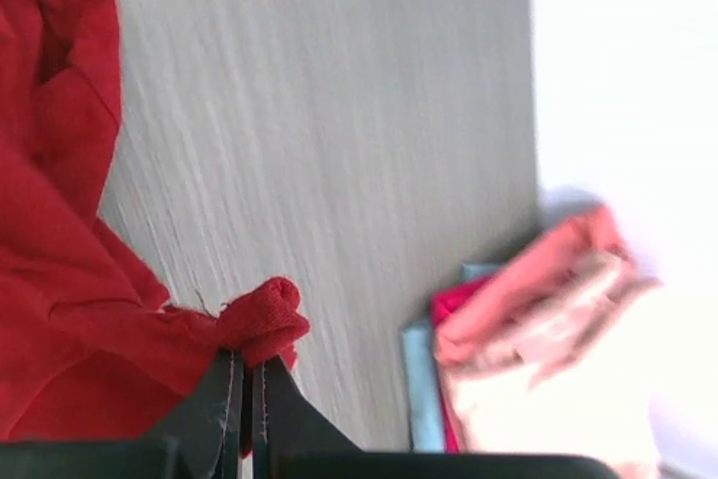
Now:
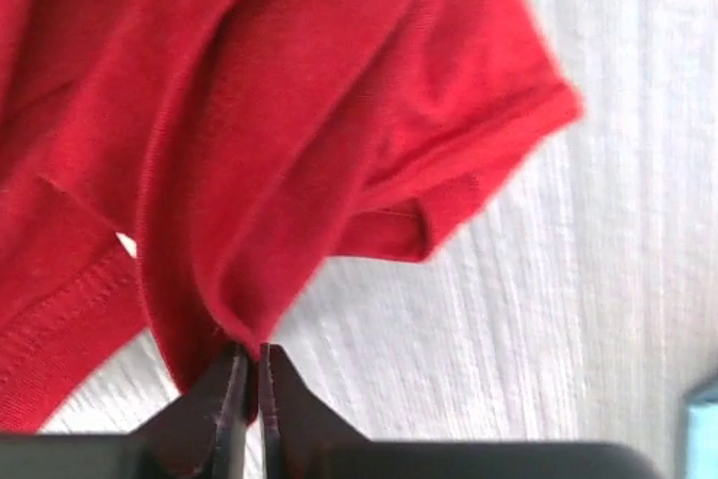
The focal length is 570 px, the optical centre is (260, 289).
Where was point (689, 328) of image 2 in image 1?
[395, 289]
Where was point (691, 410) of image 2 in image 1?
[403, 333]
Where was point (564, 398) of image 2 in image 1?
[340, 323]
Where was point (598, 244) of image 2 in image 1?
[345, 243]
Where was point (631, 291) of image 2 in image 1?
[364, 267]
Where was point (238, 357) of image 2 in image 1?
on the gripper
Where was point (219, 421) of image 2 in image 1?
on the gripper
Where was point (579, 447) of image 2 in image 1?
on the gripper
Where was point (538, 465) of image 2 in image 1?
on the gripper
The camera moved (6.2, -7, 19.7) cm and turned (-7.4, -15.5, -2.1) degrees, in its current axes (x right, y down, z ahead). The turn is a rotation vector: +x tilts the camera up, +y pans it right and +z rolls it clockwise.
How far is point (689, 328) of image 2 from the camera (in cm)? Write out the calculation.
In image 1: (395, 289)
Lens distortion: small
Without the rotation = (395, 289) rotated by (7.4, 15.5, 2.1) degrees = (577, 219)
Disparity in x = 577 − 689 = -112 px
Pixels from centre = 577 − 260 = 317 px
Depth = (focal length × move right − pixels from centre × move ahead) / disparity = (570 × 6.2 − 317 × 19.7) / (-112) = (3534 − 6244.9) / (-112) = -2710.9 / (-112) = 24.2 cm
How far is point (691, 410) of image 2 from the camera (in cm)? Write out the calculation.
In image 1: (403, 333)
Lens distortion: small
Without the rotation = (403, 333) rotated by (7.4, 15.5, 2.1) degrees = (583, 268)
Disparity in y = 268 − 410 = -142 px
Pixels from centre = 268 − 289 = -21 px
Depth = (focal length × move down − pixels from centre × move ahead) / disparity = (570 × (-7) − (-21) × 19.7) / (-142) = (-3990 − (-413.7)) / (-142) = -3576.3 / (-142) = 25.2 cm
